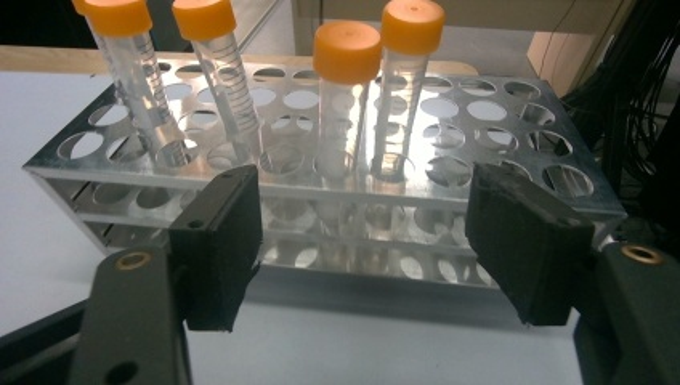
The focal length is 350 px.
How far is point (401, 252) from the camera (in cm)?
16.8
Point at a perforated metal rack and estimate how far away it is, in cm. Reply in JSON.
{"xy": [361, 225], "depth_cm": 15.6}
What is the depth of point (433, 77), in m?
0.198
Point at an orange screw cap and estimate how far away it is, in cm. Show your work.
Pixel: (411, 16)
Opposite edges: (382, 28), (441, 28)
Size in the image = 441 - 382 = 59 px
True size ≈ 2.0 cm
Depth = focal length × true size / size in the image = 350 × 2.0 / 59 = 11.9 cm
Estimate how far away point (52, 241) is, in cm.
20.9
